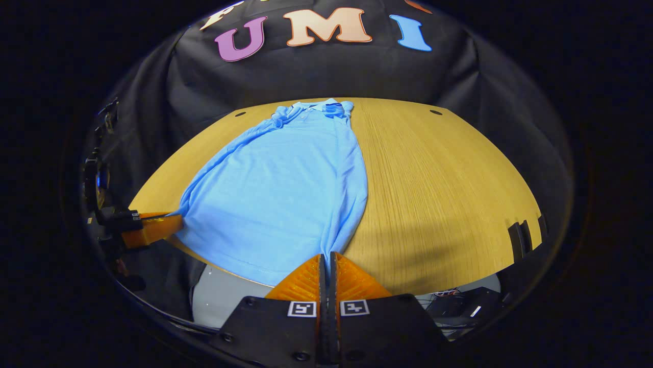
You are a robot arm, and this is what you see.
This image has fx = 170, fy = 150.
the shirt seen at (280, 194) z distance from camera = 22.9 cm.
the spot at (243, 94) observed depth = 61.5 cm.
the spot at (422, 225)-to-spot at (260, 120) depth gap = 30.8 cm.
